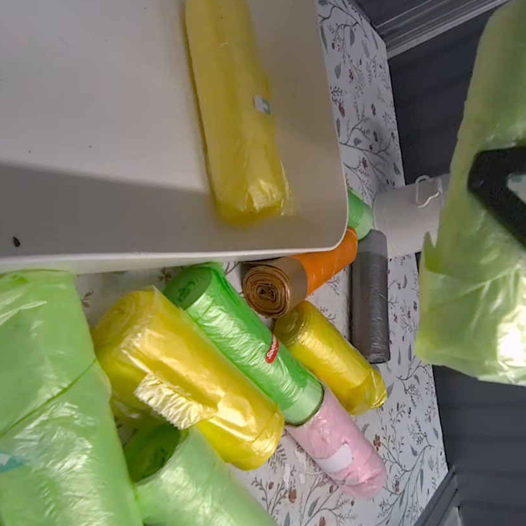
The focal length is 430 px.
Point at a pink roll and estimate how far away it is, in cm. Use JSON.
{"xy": [327, 437], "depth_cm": 35.6}
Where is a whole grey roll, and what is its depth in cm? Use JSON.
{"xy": [370, 268], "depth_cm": 49.9}
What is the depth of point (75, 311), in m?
0.19
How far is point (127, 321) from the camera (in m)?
0.22
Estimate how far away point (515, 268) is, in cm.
17.1
